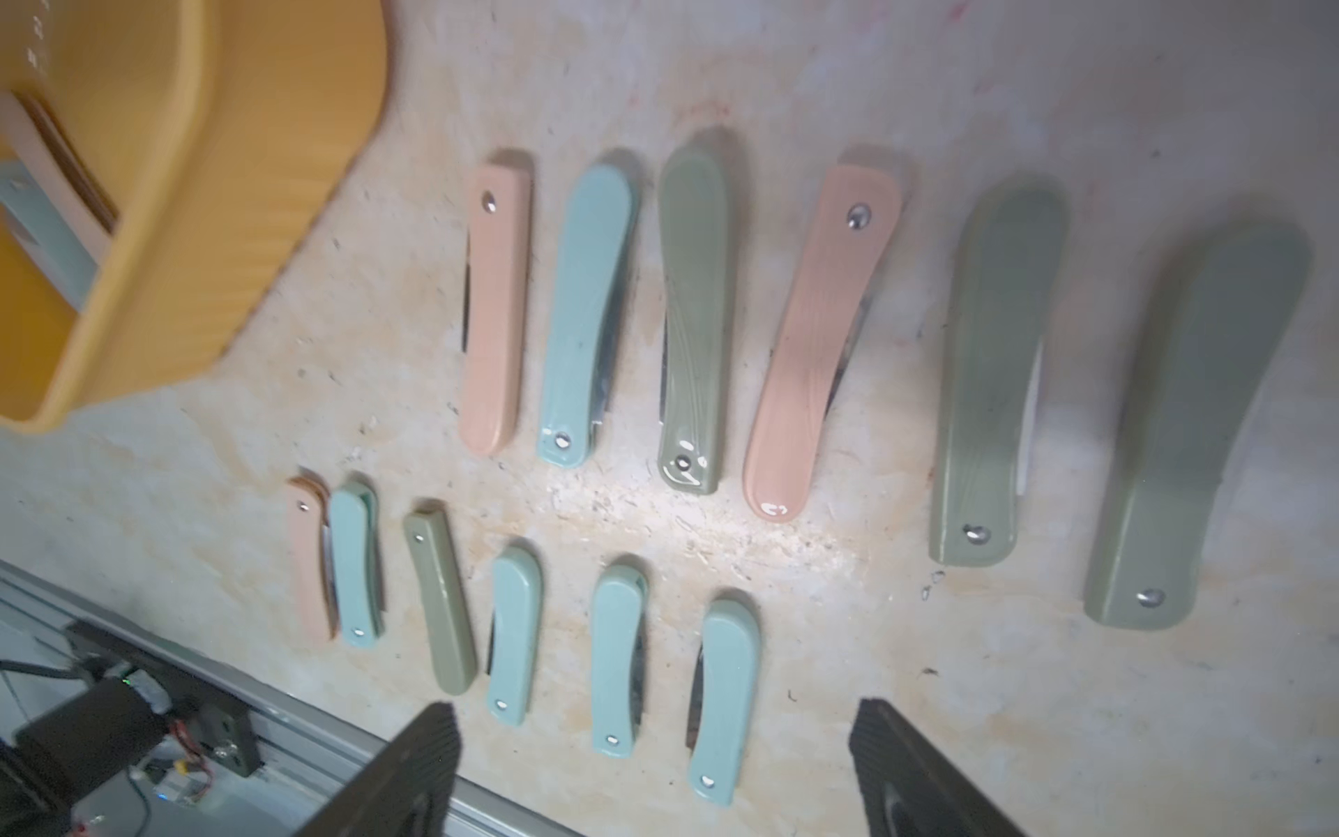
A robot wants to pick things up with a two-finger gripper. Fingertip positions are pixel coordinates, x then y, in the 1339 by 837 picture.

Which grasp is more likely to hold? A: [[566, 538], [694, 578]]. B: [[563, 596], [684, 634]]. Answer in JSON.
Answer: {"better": "B", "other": "slips"}

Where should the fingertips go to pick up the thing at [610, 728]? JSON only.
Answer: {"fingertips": [[575, 647], [663, 677]]}

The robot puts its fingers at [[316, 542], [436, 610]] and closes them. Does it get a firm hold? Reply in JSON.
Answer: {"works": false, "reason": "finger_hits_object"}

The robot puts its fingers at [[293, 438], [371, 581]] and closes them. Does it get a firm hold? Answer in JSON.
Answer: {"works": false, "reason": "finger_hits_object"}

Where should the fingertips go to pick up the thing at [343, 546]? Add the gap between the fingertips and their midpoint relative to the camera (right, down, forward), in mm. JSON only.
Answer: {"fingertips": [[284, 545], [396, 591]], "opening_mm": 79, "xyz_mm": [-176, 63, 255]}

